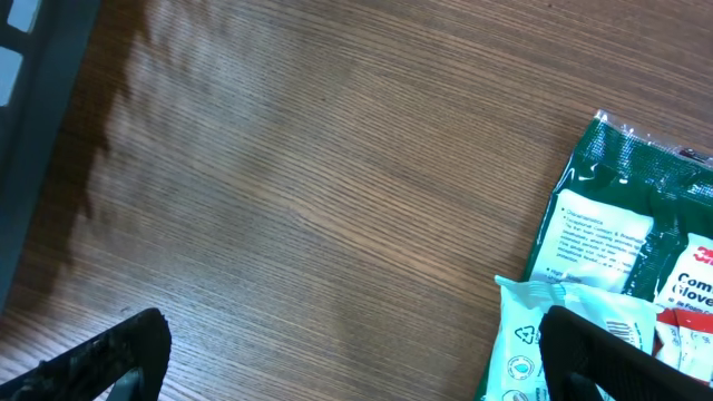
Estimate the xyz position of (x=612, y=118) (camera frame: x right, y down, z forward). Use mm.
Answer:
(147, -48, 207)

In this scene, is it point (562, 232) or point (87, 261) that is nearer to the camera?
point (562, 232)

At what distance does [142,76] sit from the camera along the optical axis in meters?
0.22

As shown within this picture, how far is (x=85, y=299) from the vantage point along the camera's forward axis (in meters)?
0.22

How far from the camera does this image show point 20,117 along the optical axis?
20.5cm

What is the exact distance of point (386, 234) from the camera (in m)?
0.21

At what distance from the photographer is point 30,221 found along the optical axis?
22.3 cm

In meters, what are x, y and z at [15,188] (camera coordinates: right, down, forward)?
(-0.208, -0.008, 0.217)

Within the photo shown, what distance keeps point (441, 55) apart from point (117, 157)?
0.673 feet

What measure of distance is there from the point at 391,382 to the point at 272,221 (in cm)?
12.0

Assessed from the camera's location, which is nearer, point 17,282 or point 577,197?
point 577,197

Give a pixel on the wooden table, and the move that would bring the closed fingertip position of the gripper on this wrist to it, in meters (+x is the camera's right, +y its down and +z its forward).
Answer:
(279, 167), offset (-0.046, -0.054, 0.121)

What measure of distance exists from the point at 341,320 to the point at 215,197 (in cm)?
10.6

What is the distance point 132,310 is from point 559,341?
0.23 meters

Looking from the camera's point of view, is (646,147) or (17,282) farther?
(17,282)

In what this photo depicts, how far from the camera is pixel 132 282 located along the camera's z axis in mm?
221

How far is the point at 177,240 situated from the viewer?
21.9 cm

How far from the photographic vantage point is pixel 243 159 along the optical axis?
217 millimetres

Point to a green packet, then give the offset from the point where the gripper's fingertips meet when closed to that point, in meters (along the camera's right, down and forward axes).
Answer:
[624,212], offset (0.150, -0.028, 0.105)
